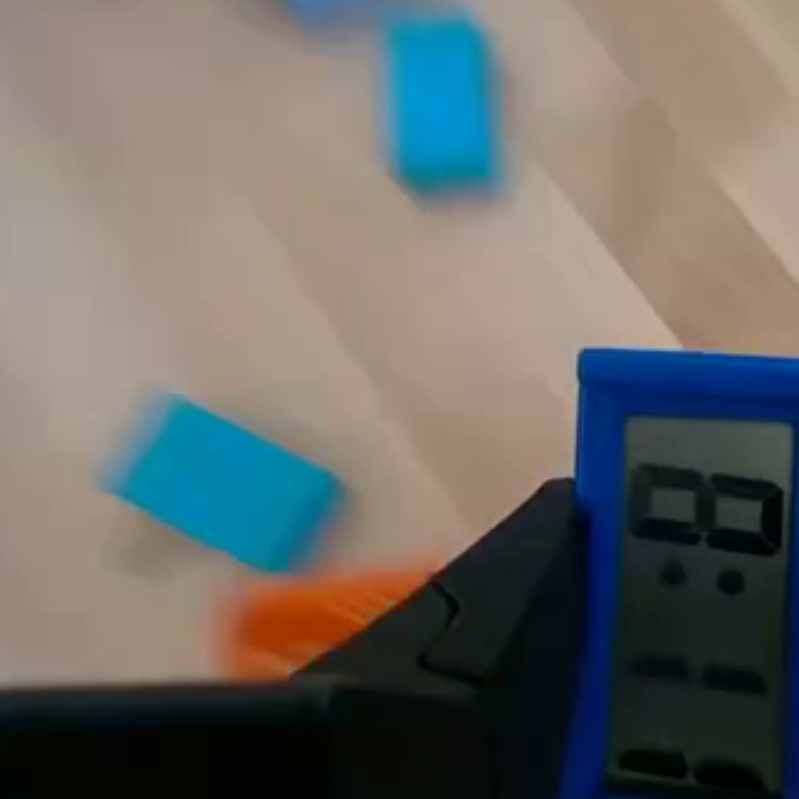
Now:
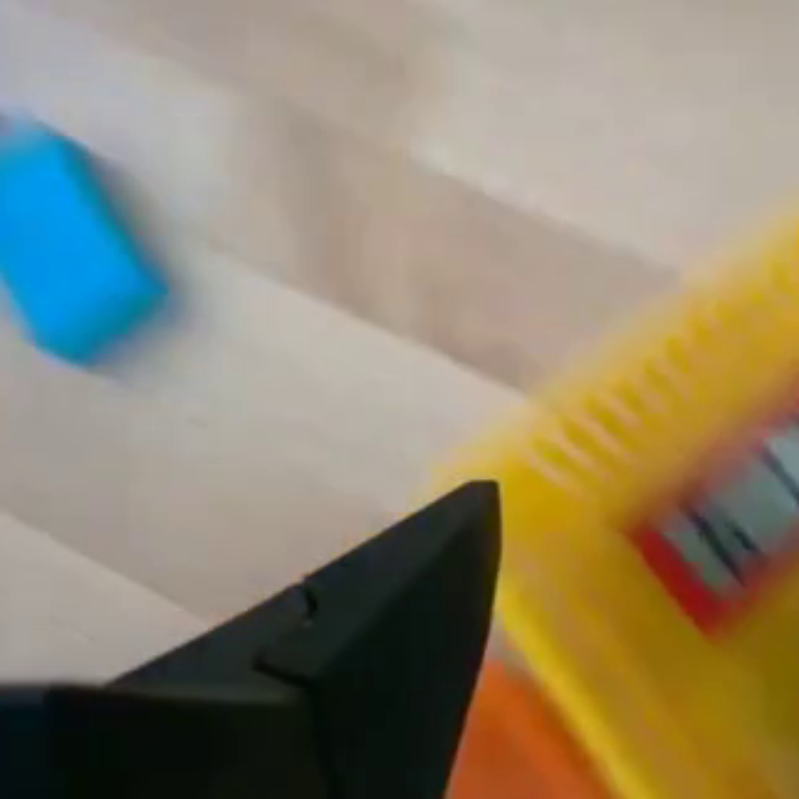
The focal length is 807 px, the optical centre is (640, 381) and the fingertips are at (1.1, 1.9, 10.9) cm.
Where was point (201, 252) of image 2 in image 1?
[527, 156]
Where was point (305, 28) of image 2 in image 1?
[688, 46]
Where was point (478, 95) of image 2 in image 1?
[781, 160]
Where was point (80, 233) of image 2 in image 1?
[463, 100]
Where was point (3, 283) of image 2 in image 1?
[390, 104]
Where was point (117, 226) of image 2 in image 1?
[488, 108]
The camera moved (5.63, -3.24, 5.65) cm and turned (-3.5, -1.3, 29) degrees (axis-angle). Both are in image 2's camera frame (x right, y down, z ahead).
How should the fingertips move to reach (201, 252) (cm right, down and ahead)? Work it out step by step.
Match in image 1: (527, 156)
Lens distortion: small
Corrected for the turn = (527, 156) rotated by (3.5, 1.3, -29) degrees = (435, 185)
Shift in x = 435 - 201 = 234 px
Pixels from centre = 435 - 640 = -205 px
Depth = (focal length * move right - pixels from centre * move ahead) / shift = (807 * 5.63 - (-205) * 5.65) / 234 = (4543.41 - (-1158.25)) / 234 = 5701.66 / 234 = 24.4 cm
Right of the camera = (x - centre x) * depth / focal length = (201 - 640) * 24.4 / 807 = -13.3 cm
Down from the camera = (y - centre y) * depth / focal length = (252 - 381) * 24.4 / 807 = -3.9 cm
Offset = (right, down, depth) - fingertips = (-13.3, -3.9, 24.4) - (1.1, 1.9, 10.9) = (-14.4, -5.8, 13.5) cm
Between the fingers? no
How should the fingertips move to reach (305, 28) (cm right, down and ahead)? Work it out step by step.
Match in image 1: (688, 46)
Lens distortion: small
Corrected for the turn = (688, 46) rotated by (3.5, 1.3, -29) degrees = (522, 4)
Shift in x = 522 - 305 = 217 px
Pixels from centre = 522 - 640 = -118 px
Depth = (focal length * move right - pixels from centre * move ahead) / shift = (807 * 5.63 - (-118) * 5.65) / 217 = (4543.41 - (-666.7)) / 217 = 5210.11 / 217 = 24.0 cm
Right of the camera = (x - centre x) * depth / focal length = (305 - 640) * 24.0 / 807 = -10.0 cm
Down from the camera = (y - centre y) * depth / focal length = (28 - 381) * 24.0 / 807 = -10.5 cm
Offset = (right, down, depth) - fingertips = (-10.0, -10.5, 24.0) - (1.1, 1.9, 10.9) = (-11.1, -12.4, 13.1) cm
Between the fingers? no
